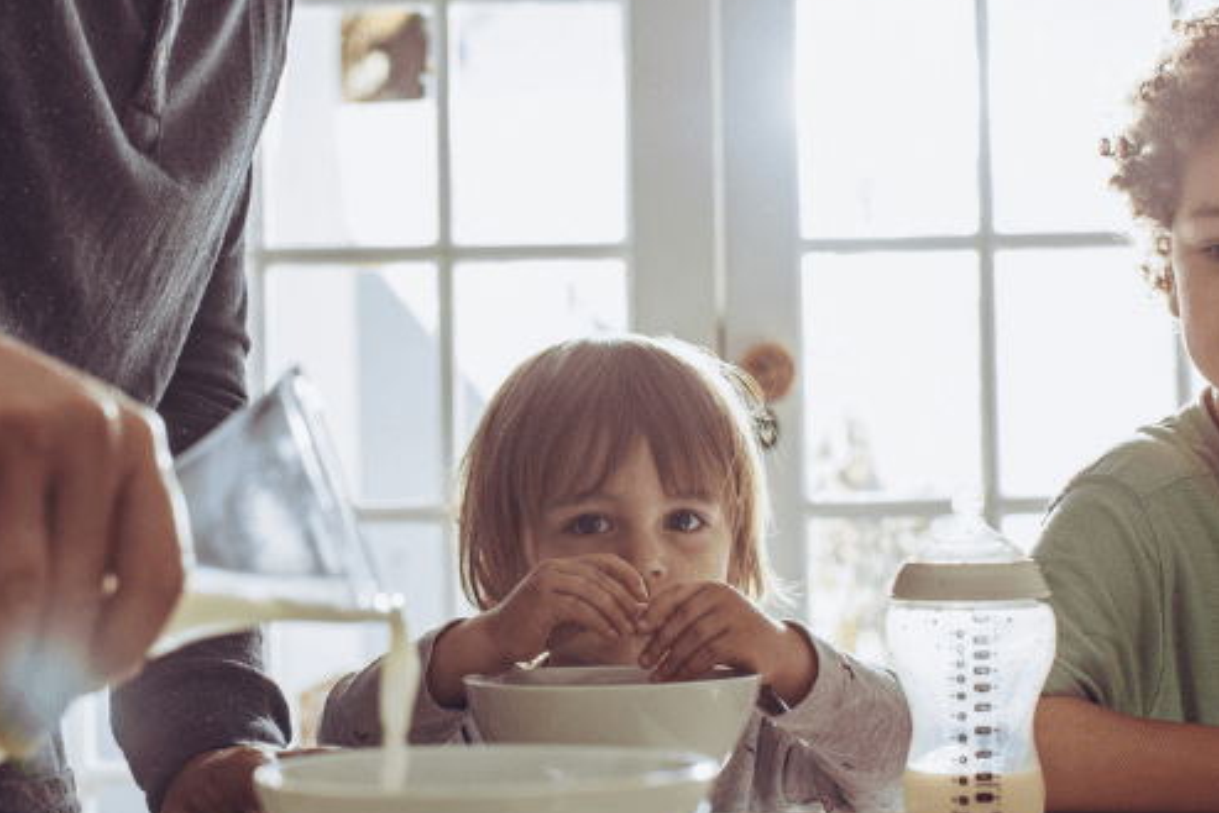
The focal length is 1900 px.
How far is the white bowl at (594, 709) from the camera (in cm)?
87.8
